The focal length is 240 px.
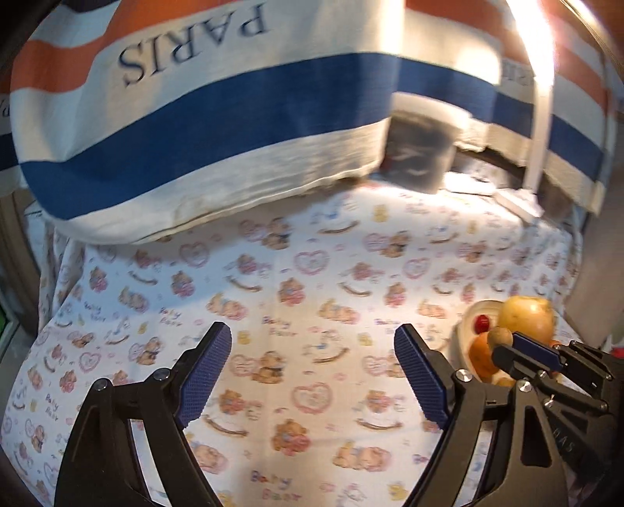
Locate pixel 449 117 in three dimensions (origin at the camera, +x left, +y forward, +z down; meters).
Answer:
(-0.142, 0.181, -0.146)

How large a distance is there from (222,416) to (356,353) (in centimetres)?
14.5

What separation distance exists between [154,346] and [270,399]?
13.6 centimetres

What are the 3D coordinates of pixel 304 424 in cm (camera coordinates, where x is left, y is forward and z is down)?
(0.6, 16.5, 13.6)

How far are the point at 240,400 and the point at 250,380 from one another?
2.3cm

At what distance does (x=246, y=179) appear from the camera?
0.558 feet

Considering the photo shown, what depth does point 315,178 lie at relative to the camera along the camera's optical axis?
0.18 metres

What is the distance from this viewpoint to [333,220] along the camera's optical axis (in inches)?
9.15

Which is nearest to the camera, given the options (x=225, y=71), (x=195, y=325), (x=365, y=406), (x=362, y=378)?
(x=225, y=71)

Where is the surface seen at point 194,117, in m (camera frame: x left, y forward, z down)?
(0.087, 0.140, -0.107)

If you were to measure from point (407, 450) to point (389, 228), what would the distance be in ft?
0.71

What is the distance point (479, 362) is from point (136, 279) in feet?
1.31

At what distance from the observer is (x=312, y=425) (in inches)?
6.49

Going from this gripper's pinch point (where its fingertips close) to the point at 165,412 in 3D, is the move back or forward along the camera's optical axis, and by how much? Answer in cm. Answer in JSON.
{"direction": "back", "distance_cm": 8.0}

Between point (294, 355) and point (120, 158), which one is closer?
point (120, 158)

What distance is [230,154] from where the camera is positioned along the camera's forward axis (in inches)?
6.31

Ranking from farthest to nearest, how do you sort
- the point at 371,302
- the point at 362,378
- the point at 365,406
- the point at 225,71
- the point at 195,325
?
1. the point at 371,302
2. the point at 195,325
3. the point at 362,378
4. the point at 365,406
5. the point at 225,71

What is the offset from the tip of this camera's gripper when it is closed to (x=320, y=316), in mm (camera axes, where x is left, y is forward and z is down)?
(-12, 140, 30)

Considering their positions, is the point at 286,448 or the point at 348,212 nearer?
the point at 286,448

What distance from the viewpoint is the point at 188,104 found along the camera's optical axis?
13.4 centimetres

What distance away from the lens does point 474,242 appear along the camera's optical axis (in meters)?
0.26

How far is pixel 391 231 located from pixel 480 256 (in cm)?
15.8

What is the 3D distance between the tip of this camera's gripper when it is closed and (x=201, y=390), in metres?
0.07

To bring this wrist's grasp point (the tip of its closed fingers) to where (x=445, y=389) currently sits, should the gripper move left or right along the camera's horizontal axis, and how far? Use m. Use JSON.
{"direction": "right", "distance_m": 0.045}

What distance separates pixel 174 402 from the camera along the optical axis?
58 mm

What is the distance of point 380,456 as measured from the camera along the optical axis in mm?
140

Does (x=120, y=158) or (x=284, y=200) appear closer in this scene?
(x=120, y=158)
